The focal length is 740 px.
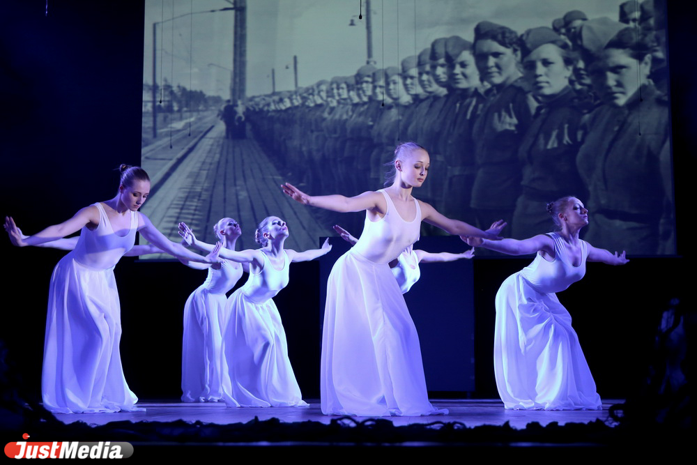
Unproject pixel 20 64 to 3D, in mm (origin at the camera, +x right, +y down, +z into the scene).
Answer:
(-3356, -1719, 7527)

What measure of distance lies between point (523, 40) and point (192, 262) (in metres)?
3.81

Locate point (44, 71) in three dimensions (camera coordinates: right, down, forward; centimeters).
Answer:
(-310, -164, 750)

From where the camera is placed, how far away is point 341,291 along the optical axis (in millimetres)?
4570

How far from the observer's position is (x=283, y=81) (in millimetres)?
7320

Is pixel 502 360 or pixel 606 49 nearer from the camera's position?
pixel 502 360

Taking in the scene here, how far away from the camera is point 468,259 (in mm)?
6965

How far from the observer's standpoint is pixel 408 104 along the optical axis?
7.21 m

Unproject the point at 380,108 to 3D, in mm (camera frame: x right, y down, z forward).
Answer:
(312, -1221, 7238)

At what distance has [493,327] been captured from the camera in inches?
284

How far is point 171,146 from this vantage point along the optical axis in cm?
735

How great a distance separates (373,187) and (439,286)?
115 centimetres

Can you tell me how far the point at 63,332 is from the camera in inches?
196

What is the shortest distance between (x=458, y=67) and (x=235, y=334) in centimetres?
336

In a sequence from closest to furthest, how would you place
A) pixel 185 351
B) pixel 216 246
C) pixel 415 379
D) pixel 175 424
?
pixel 175 424
pixel 415 379
pixel 216 246
pixel 185 351

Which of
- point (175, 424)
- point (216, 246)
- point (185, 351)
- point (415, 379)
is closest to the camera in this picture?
point (175, 424)

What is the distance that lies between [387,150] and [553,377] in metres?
2.77

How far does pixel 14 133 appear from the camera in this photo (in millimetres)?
7488

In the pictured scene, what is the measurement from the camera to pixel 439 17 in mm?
7266

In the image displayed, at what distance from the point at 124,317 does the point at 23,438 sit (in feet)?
14.6

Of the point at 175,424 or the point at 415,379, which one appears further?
the point at 415,379

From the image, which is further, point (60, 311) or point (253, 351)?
point (253, 351)

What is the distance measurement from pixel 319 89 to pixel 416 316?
2431 mm
